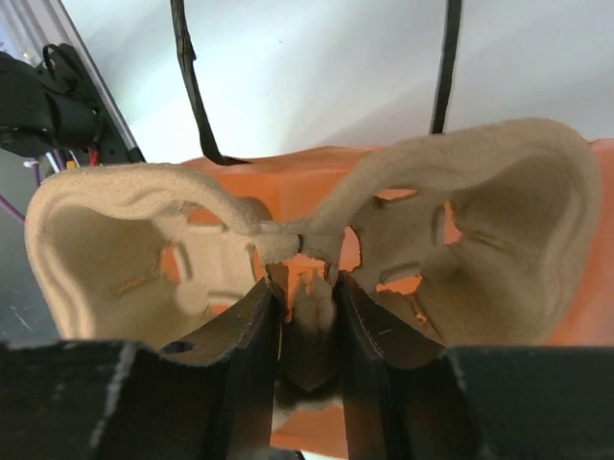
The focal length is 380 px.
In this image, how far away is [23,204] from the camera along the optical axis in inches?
20.73

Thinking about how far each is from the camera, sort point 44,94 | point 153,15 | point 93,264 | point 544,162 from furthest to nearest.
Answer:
point 153,15 > point 44,94 > point 93,264 > point 544,162

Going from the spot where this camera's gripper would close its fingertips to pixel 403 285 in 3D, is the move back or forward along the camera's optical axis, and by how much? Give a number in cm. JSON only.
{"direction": "forward", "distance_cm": 3.0}

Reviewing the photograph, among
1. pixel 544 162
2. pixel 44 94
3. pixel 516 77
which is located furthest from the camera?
pixel 44 94

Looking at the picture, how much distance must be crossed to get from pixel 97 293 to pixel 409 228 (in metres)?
0.131

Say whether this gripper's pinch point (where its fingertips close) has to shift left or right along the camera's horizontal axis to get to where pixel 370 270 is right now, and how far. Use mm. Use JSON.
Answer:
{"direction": "right", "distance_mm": 27}

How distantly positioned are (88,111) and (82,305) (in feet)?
1.268

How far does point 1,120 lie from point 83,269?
0.293m

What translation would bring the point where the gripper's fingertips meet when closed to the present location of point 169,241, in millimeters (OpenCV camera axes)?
(-63, -13, 19)

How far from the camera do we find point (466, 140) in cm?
11.4

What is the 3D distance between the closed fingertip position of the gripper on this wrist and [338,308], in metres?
0.032

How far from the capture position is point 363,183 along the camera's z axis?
0.111 metres

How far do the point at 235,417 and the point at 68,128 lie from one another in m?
0.464

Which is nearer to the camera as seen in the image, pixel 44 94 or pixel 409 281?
pixel 409 281

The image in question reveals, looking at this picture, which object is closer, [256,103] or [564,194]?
[564,194]

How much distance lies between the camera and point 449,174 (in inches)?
4.66

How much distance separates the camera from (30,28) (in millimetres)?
465

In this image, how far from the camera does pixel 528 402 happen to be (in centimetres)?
3.1

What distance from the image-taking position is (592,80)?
327 mm

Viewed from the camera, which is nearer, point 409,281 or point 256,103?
point 409,281

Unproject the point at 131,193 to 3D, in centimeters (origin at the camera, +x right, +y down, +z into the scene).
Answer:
(-5.8, -1.3, 12.1)

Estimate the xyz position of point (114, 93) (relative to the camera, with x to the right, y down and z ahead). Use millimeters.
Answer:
(-242, -172, 458)

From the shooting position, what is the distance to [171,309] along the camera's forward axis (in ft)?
0.565

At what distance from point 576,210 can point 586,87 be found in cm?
28.3

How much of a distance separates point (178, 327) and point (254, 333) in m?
0.102

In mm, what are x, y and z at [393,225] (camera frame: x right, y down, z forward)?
(34, -3, 156)

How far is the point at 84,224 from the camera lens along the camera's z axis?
142 millimetres
